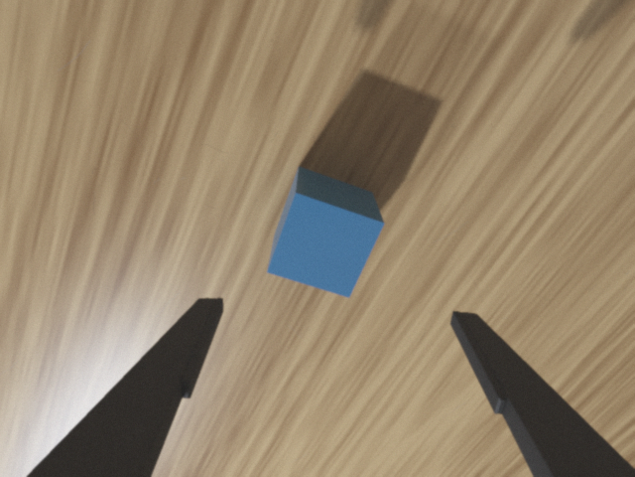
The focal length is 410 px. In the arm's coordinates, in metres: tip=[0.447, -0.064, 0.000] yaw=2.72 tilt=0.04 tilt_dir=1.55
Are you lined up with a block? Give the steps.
Block: pixel (324, 233)
Spot straight below the gripper: (333, 257)
Offset right in the picture ≈ -0.004 m
Offset up in the picture ≈ 0.010 m
Picture right, in the arm's axes = (cos(yaw), sin(yaw)) = (cos(2.72), sin(2.72)) = (-0.912, 0.409)
Picture up, in the arm's axes = (-sin(yaw), cos(yaw)) = (-0.409, -0.912)
Move = offset right × picture right + offset up × picture up = -0.004 × (-0.912, 0.409) + 0.010 × (-0.409, -0.912) = (0.000, -0.011) m
New position = tip + move = (0.447, -0.064) + (0.000, -0.011) = (0.447, -0.075) m
Length of the move = √(0.000² + (-0.011)²) = 0.011 m
Lined up (within 0.02 m)? 0.011 < 0.02, so yes
